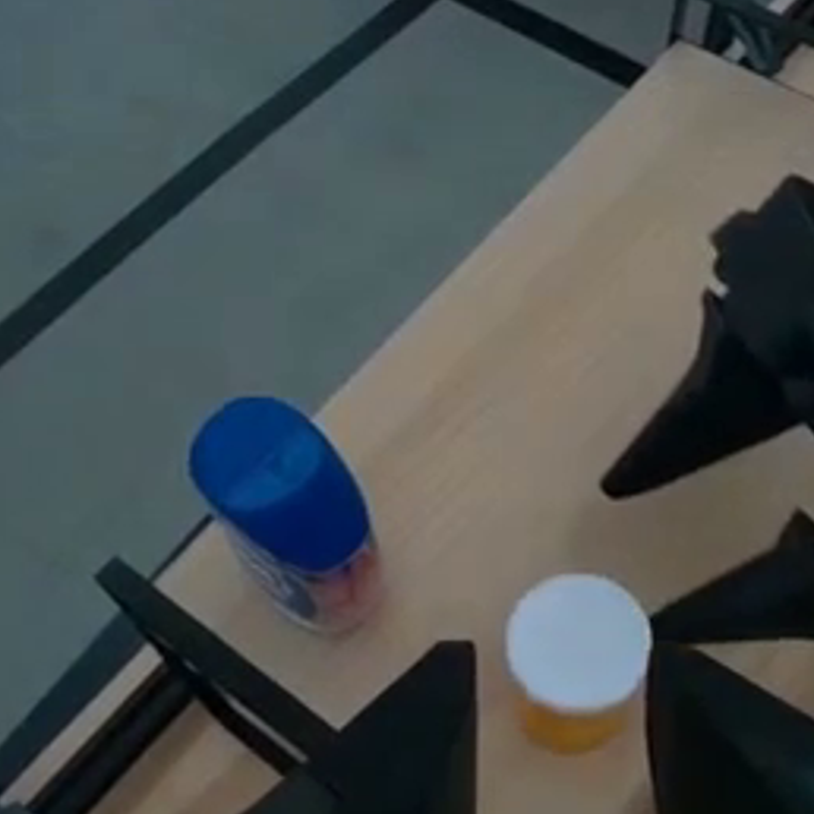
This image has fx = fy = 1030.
Suppose a calibration error shifted a marker from the bottle seen at (269, 474) to the white cap seen at (578, 632). In which direction is the shift, right or left?

right

Measured horizontally, which is nearer the right border of the photo: the white cap seen at (578, 632) or the bottle seen at (269, 474)?

the white cap

Trimming the image from the top edge downward, which of the white cap seen at (578, 632) or the bottle seen at (269, 474) stays visible longer?

the white cap

